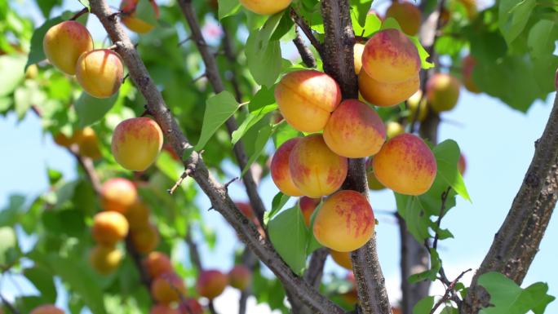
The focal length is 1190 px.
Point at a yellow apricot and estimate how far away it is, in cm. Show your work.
Pixel: (307, 99)
Edge pixels: (275, 96), (340, 101)
Apparent span = sqrt((340 - 275)^2 + (101 - 96)^2) = 65 px
Actual span ≈ 4.4 cm
Depth = focal length * actual span / apparent span = 1190 * 4.4 / 65 = 80.6 cm
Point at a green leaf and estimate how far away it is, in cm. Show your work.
Pixel: (290, 237)
Edge pixels: (284, 210), (298, 273)
Apparent span = sqrt((298 - 284)^2 + (273 - 210)^2) = 65 px
Actual span ≈ 5.2 cm
Depth = focal length * actual span / apparent span = 1190 * 5.2 / 65 = 95.2 cm
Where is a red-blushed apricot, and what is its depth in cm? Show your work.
Pixel: (405, 165)
Edge pixels: (379, 151), (433, 180)
Apparent span = sqrt((433 - 379)^2 + (180 - 151)^2) = 61 px
Actual span ≈ 4.3 cm
Depth = focal length * actual span / apparent span = 1190 * 4.3 / 61 = 83.9 cm
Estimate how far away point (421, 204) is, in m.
1.023
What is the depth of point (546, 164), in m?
0.929
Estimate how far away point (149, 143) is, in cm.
95.7
